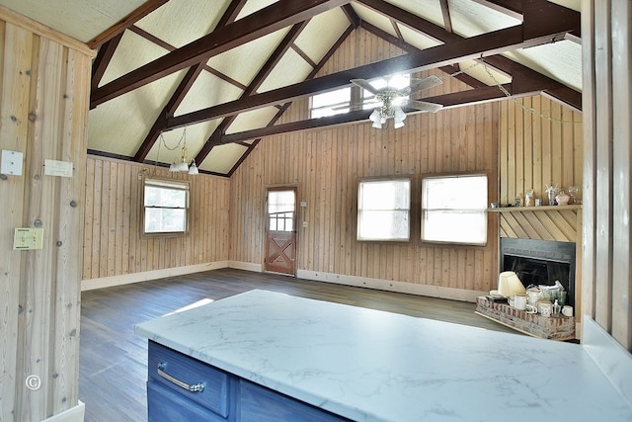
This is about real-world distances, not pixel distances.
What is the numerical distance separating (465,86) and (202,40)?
4497 mm

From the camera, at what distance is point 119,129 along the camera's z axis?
545 cm

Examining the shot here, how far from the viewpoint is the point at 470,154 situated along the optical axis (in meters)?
5.14

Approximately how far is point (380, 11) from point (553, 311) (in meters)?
4.98

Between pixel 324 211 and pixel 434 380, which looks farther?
pixel 324 211

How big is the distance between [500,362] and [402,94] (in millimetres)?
3124

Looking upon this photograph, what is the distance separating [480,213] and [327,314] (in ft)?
15.5

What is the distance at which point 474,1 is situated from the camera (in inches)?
107

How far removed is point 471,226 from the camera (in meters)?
5.12

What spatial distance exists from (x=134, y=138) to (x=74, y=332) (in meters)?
4.91

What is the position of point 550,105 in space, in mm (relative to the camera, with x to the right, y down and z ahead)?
(3484, -1570, 4262)

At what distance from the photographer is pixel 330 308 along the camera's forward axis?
4.58 feet

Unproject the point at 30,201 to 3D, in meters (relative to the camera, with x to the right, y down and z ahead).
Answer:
(-1.72, -0.06, 1.72)

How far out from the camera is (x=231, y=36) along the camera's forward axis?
3.01 metres

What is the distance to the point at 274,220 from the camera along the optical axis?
7.50 metres

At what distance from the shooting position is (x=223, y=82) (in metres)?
5.84

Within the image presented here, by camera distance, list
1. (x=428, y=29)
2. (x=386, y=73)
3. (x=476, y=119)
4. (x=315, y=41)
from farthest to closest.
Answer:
(x=315, y=41) > (x=476, y=119) > (x=428, y=29) > (x=386, y=73)

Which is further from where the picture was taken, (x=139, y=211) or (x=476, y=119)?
(x=139, y=211)

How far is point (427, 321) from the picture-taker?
127cm

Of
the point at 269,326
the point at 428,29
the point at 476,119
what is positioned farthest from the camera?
the point at 476,119

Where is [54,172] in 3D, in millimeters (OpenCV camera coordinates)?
(-1656, -244, 1819)

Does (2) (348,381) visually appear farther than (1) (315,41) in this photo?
No

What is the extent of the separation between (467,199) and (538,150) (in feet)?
4.14
